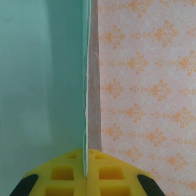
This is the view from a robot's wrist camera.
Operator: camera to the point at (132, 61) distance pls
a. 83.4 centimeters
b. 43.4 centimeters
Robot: b
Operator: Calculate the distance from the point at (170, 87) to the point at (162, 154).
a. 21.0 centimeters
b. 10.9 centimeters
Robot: a
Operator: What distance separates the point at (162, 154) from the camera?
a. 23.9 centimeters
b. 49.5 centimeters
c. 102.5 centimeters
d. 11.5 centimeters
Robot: b
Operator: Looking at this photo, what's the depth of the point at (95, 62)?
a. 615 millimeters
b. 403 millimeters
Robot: b
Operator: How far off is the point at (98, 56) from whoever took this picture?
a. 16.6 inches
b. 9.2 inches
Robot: a
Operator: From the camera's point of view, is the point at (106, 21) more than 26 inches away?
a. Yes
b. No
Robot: b
